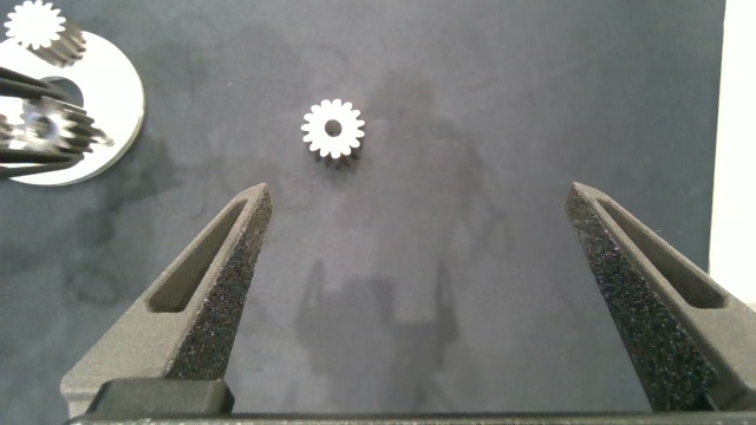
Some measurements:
What width must the gripper clear to close on the small gear at (332, 128) in centimeters? A rough figure will do.
Answer:
5 centimetres wide.
How far back from the lens is the smaller gear at (59, 130) in centimeters? A rough figure will do.
Answer:
It's roughly 25 centimetres from the lens.
